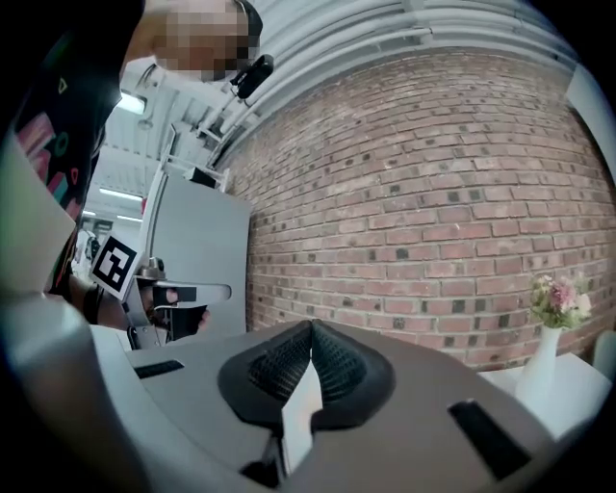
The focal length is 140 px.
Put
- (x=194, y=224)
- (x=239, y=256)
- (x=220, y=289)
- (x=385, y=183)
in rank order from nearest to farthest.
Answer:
1. (x=220, y=289)
2. (x=385, y=183)
3. (x=194, y=224)
4. (x=239, y=256)

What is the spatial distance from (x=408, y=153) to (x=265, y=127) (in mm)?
1374

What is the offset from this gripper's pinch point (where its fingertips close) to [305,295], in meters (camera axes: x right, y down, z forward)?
(-0.016, 0.175, 0.557)

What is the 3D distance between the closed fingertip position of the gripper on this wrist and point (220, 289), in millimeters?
154

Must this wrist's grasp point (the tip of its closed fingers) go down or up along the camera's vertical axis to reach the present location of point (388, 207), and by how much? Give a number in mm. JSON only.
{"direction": "up", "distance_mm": 200}

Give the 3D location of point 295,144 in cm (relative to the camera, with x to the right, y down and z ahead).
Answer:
(-10.4, -68.0, 85.4)

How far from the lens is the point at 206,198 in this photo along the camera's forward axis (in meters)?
0.657

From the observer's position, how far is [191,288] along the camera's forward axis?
6.26 inches

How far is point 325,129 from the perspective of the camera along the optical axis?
2.362 ft

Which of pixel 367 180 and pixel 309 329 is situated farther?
pixel 367 180

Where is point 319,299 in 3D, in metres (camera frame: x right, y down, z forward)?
(0.038, 0.235, 0.618)

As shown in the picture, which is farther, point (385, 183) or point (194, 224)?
point (194, 224)

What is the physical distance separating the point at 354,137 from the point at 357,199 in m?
0.354

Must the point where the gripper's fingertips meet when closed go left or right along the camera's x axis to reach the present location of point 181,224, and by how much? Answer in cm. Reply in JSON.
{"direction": "left", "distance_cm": 60.5}

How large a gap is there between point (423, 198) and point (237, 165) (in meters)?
1.707

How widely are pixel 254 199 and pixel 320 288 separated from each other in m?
0.818

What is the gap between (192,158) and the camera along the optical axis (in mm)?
1475

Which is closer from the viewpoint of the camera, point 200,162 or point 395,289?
point 395,289

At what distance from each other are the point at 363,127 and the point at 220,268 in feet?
3.433

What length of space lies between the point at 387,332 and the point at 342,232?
423mm

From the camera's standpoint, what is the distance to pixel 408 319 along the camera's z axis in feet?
1.345

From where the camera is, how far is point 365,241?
1.757 feet

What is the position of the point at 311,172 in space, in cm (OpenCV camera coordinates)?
(0.4, -39.9, 73.6)

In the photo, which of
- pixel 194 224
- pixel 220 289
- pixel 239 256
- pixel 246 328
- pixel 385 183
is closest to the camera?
pixel 220 289

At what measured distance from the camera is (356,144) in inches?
23.57

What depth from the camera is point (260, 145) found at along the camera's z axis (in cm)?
113.9

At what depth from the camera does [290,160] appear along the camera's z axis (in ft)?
2.809
